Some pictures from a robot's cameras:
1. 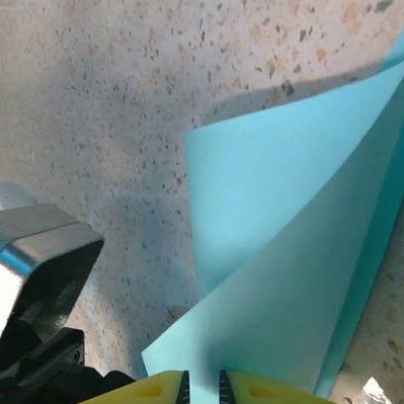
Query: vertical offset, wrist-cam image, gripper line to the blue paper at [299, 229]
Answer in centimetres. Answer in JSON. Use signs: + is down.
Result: {"down_cm": -3.7}
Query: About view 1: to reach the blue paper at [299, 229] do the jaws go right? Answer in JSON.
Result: {"value": true}
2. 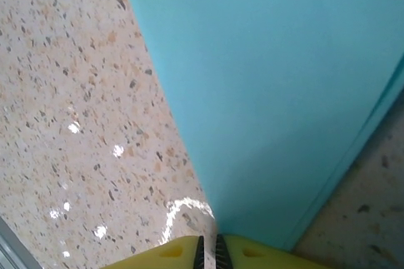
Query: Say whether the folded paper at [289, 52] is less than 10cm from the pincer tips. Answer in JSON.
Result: {"value": true}
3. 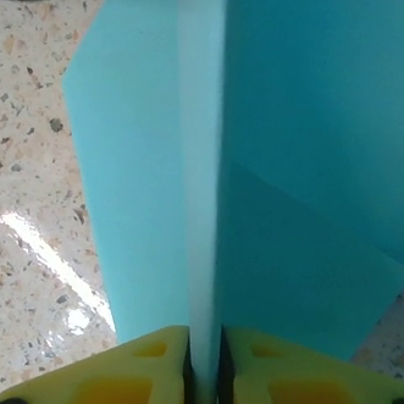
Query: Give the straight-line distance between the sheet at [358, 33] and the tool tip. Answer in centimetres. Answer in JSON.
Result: {"value_cm": 7.4}
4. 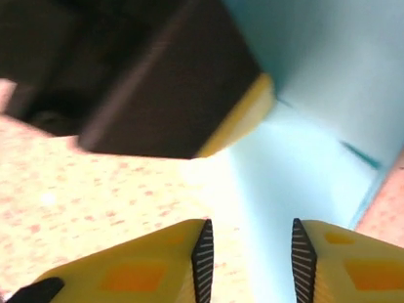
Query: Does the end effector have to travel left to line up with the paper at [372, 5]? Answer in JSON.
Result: {"value": false}
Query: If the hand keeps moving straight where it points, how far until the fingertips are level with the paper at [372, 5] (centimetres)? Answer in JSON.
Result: {"value_cm": 6.9}
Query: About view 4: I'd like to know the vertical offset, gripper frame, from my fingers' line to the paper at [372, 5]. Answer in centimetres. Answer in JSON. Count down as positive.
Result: {"down_cm": -4.1}
